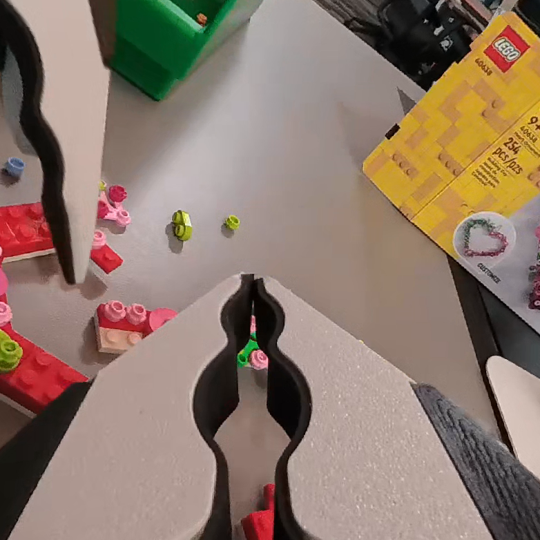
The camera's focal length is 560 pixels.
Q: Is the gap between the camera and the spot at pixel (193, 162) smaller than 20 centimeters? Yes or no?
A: No.
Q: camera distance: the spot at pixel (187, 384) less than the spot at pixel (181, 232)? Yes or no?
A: Yes.
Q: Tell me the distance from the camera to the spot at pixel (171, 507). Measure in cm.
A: That's 7 centimeters.
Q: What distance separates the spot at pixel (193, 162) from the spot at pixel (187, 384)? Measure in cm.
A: Just about 23 centimeters.
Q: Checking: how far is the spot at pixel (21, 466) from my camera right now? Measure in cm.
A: 8 centimeters.
